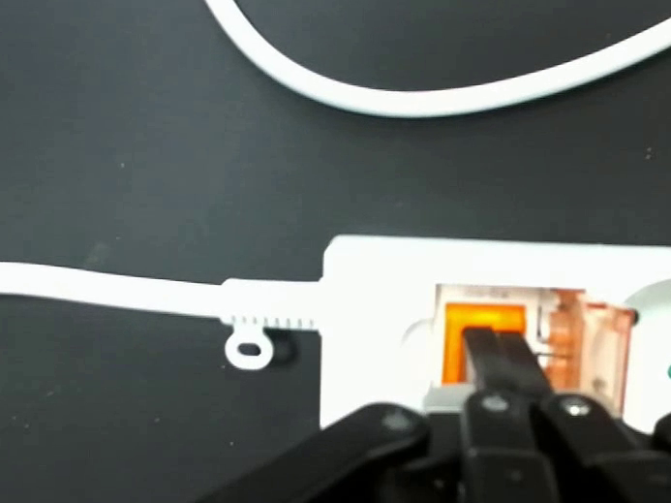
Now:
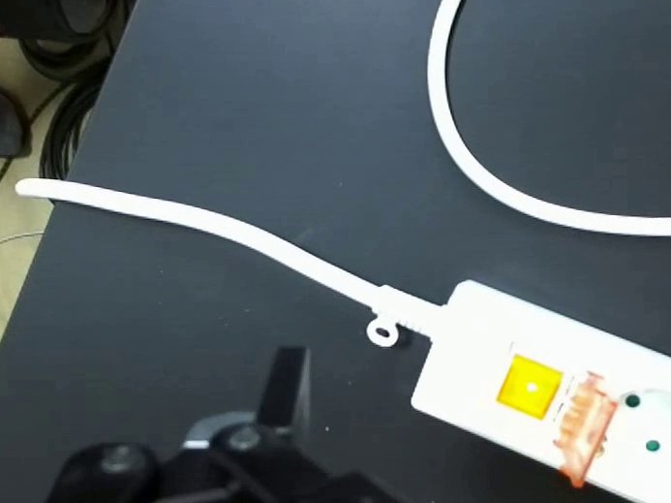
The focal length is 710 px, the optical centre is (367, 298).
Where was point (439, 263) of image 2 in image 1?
[294, 228]
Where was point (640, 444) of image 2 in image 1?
[662, 374]
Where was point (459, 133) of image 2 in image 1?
[261, 33]
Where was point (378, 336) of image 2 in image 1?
[244, 357]
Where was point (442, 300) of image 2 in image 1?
[314, 274]
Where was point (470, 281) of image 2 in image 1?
[342, 236]
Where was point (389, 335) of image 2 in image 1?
[260, 350]
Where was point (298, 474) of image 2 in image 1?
on the gripper
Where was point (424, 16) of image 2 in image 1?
out of view
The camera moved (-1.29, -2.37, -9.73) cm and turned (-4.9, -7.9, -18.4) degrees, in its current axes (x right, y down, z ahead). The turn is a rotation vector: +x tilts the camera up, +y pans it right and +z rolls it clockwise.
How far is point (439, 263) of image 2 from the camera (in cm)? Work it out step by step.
Same point in image 1: (294, 228)
Lens distortion: small
With the camera's turn undone = (294, 228) rotated by (4.9, 7.9, 18.4) degrees = (426, 163)
Shift in y = 163 - 263 = -100 px
Pixels from centre = 163 - 298 = -135 px
Depth = (focal length × move down - pixels from centre × move ahead) / shift = (710 × (-2.37) - (-135) × (-9.73)) / (-100) = (-1682.7 - 1313.55) / (-100) = -2996.25 / (-100) = 30.0 cm
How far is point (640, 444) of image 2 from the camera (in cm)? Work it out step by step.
Same point in image 1: (662, 374)
Lens distortion: small
With the camera's turn undone = (662, 374) rotated by (4.9, 7.9, 18.4) degrees = (746, 427)
Shift in x = 746 - 640 = 106 px
Pixels from centre = 746 - 367 = 379 px
Depth = (focal length × move right - pixels from centre × move ahead) / shift = (710 × (-1.29) - 379 × (-9.73)) / 106 = (-915.9 - (-3687.67)) / 106 = 2771.77 / 106 = 26.1 cm
